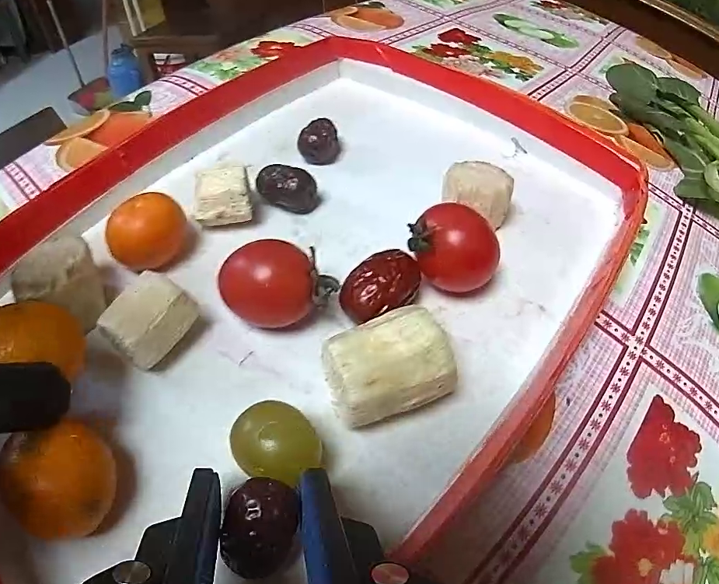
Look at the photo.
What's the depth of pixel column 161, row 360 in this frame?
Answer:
153 mm.
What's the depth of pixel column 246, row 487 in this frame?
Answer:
107 mm.
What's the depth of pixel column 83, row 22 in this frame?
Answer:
2755 mm.
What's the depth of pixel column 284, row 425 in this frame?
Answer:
120 mm.
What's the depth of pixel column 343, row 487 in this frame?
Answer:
129 mm.
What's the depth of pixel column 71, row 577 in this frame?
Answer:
103 mm.
